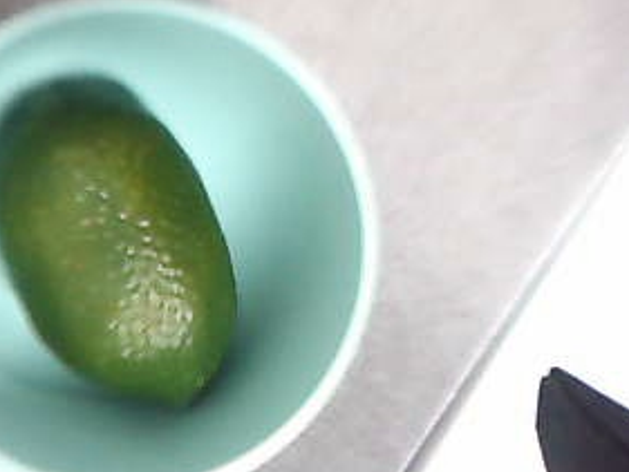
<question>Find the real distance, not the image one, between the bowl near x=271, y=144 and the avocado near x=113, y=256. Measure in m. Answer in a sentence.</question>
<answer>In the real scene, the bowl near x=271, y=144 and the avocado near x=113, y=256 are separated by 0.053 meters, point to point.</answer>
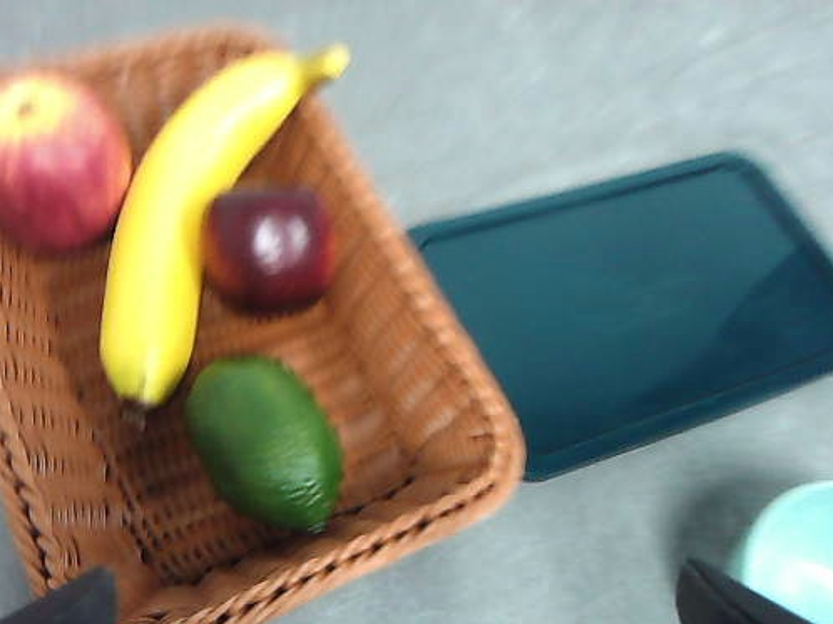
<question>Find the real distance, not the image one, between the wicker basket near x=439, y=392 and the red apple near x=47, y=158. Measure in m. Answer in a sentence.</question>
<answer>In the real scene, the wicker basket near x=439, y=392 and the red apple near x=47, y=158 are separated by 0.201 meters, point to point.</answer>
